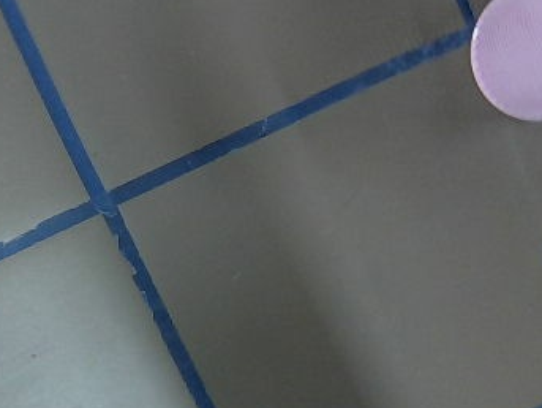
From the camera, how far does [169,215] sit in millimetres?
420

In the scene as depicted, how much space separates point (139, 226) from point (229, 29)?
0.12 meters

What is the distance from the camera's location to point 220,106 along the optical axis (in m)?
0.42

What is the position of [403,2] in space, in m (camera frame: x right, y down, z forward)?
(0.075, -0.115, 0.436)

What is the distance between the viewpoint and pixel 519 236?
45.9 centimetres

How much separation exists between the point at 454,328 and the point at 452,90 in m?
0.14

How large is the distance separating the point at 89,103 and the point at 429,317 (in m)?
0.24

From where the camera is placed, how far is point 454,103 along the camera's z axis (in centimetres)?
44.6

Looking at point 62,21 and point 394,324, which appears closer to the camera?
point 62,21

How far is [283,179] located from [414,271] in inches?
3.83

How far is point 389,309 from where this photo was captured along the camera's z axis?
44.8cm

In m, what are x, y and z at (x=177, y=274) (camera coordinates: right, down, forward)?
(-0.054, 0.041, 0.423)

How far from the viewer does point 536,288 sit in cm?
46.4

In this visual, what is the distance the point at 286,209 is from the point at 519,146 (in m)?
0.14

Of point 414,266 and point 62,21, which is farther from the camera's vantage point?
point 414,266

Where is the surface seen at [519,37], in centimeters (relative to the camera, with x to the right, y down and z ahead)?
(12.8, -8.6, 40.2)

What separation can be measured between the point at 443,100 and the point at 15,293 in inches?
10.76

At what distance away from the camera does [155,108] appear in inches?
16.32

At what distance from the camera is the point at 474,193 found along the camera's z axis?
45.2cm

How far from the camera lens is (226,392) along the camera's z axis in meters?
0.43

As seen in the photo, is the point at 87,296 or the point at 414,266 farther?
the point at 414,266
